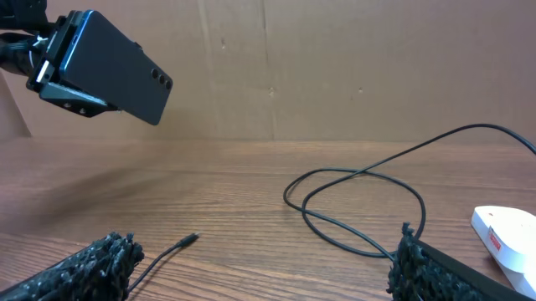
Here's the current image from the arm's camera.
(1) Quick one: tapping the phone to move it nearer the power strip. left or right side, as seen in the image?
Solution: left
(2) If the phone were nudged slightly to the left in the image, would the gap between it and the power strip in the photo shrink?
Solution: no
